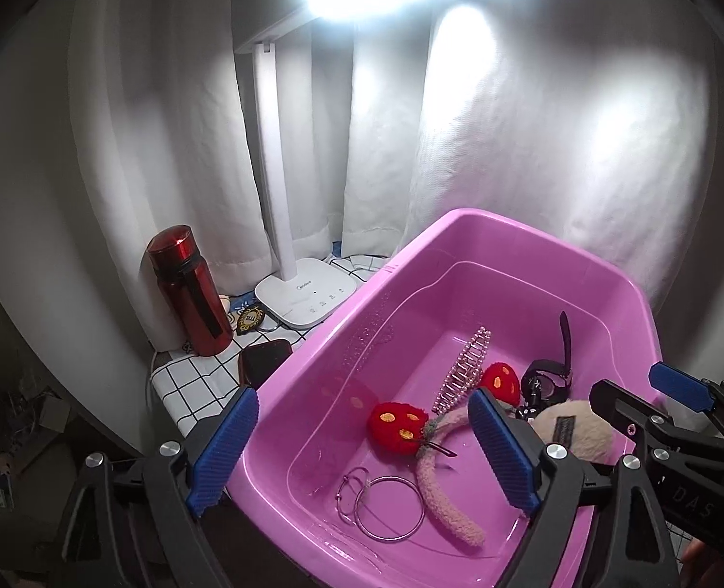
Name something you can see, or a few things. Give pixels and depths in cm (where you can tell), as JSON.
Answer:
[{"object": "beige fuzzy ball", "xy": [578, 434]}, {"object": "red bottle", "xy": [189, 290], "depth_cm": 32.5}, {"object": "black watch", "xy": [549, 372], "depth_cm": 30.2}, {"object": "silver bangle", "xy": [389, 508]}, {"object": "pearl hair comb", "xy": [462, 372], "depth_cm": 32.7}, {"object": "small badge", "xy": [250, 319], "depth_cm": 44.3}]

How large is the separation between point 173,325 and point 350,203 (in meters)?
0.34

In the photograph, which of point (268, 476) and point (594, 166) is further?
point (594, 166)

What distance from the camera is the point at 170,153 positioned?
1.045ft

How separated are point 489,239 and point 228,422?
32.3cm

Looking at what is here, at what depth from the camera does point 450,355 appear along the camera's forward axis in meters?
0.39

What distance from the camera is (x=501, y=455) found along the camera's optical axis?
0.08 metres

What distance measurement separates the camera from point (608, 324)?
258 millimetres

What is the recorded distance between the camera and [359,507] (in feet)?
0.80

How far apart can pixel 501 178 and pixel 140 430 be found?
760 mm

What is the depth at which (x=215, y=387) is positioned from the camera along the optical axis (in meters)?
0.35

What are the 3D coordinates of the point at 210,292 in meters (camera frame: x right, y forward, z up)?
(-0.198, 0.355, 0.004)

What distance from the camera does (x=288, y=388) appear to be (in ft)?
0.50

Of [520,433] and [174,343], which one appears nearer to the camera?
[520,433]

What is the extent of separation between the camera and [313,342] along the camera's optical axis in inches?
6.99

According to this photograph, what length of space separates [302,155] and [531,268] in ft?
1.15

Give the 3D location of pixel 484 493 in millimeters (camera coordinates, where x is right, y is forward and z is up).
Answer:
(129, 242, -209)

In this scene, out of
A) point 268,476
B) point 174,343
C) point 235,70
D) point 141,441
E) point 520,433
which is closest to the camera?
point 520,433
